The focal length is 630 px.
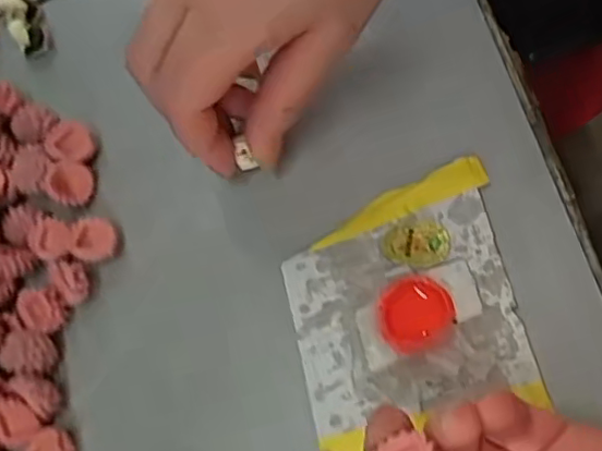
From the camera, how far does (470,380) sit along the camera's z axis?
229mm

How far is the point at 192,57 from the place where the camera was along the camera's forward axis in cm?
24.8

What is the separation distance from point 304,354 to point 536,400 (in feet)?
0.312

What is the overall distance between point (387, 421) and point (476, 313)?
0.261 ft

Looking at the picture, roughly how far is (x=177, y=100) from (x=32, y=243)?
10.8 centimetres

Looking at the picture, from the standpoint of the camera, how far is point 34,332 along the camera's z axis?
294mm

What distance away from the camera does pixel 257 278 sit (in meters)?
0.280

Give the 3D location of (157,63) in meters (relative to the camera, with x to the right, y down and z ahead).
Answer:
(-0.047, -0.056, 0.259)

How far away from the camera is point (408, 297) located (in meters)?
0.246

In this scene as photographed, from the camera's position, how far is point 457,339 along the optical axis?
231 millimetres

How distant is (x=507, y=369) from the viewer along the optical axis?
0.744 ft

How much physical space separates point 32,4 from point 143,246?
0.498ft

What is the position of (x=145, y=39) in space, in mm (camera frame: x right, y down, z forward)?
(-51, -65, 263)

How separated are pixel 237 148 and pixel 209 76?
47mm

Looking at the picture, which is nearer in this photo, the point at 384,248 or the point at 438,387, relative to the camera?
the point at 438,387

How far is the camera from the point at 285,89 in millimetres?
272

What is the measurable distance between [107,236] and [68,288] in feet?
0.090

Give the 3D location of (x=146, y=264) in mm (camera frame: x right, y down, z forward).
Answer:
(-62, 19, 300)

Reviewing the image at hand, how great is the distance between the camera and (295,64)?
0.868 ft
